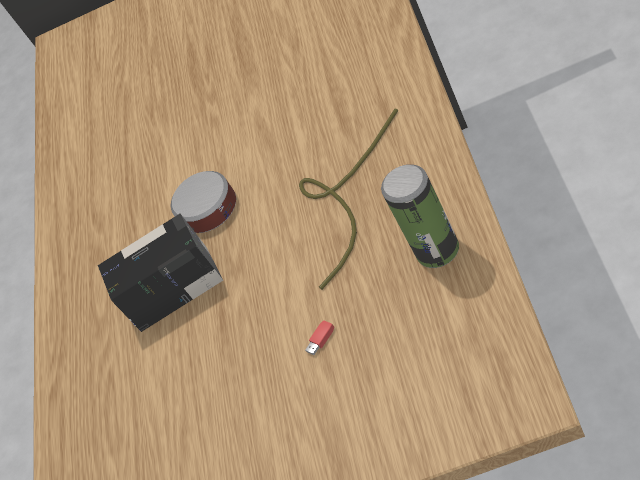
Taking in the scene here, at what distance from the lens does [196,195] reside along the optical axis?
1419 millimetres

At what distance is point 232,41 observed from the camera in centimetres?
165.1

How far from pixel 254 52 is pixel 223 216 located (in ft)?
1.072

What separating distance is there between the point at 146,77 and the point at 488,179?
2.501 ft

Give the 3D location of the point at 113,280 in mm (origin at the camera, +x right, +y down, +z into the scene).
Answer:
(-256, 50, 1320)

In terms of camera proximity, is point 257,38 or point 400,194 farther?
point 257,38

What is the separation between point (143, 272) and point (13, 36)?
80.34 inches

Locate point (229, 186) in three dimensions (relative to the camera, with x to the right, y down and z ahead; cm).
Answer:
(-12.1, -7.1, 142.1)

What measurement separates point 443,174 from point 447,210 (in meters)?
0.059

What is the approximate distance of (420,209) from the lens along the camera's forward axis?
1.157 meters

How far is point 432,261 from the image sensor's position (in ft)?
4.026

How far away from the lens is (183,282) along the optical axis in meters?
1.331

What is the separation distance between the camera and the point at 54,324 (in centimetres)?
142.6

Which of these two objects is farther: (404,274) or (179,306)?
(179,306)

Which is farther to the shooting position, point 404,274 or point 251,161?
point 251,161

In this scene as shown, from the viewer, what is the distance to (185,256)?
4.281ft

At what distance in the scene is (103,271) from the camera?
133.6cm

